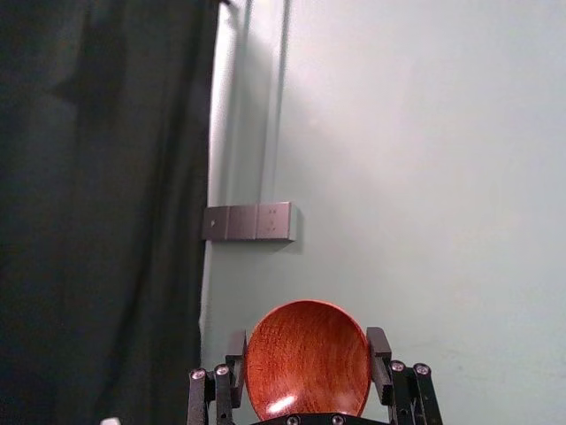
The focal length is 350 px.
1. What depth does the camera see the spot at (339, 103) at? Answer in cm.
81.2 centimeters.
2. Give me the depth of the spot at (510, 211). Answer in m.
0.610 meters.
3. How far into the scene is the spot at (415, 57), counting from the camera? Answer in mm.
740 millimeters.
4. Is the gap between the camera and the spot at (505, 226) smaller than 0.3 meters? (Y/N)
N.
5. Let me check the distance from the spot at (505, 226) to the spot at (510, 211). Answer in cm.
2.8 centimeters.
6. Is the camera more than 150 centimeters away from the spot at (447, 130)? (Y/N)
N.
